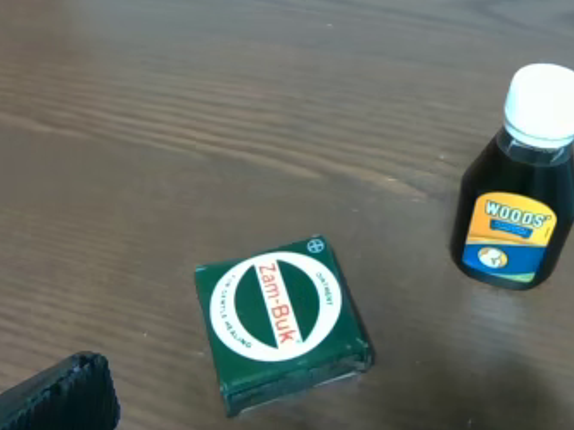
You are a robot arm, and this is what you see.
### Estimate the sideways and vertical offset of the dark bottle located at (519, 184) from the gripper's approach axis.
right by 6.6 cm / down by 3.2 cm

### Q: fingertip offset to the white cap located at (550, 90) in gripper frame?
right by 7.2 cm / up by 1.0 cm / forward by 13.8 cm

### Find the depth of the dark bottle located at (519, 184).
around 23.6 cm

